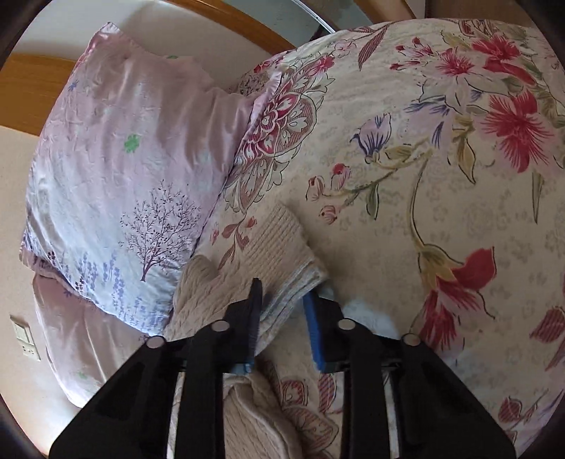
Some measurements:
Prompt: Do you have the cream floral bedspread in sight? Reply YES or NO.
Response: YES

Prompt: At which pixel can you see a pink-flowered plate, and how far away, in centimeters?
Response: Not in this picture

